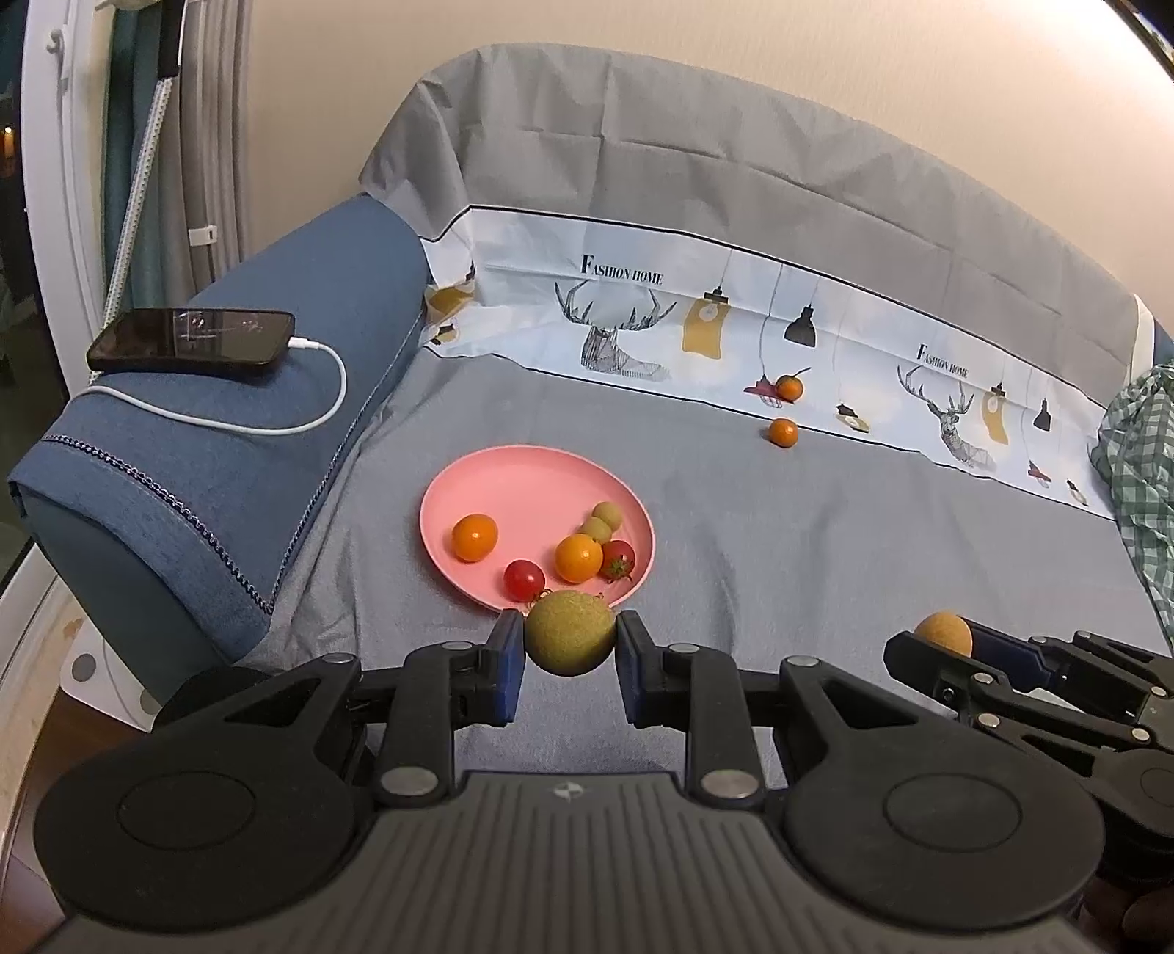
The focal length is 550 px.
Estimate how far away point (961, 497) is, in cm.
64.9
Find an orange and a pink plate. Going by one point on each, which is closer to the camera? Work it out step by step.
Orange: at (577, 558), depth ≈ 42.4 cm
Pink plate: at (536, 492), depth ≈ 50.5 cm
Compare the depths: 42.4 < 50.5
Closer: orange
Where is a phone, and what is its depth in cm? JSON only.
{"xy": [226, 343], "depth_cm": 31.7}
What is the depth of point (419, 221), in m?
0.659
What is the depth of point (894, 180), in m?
0.667
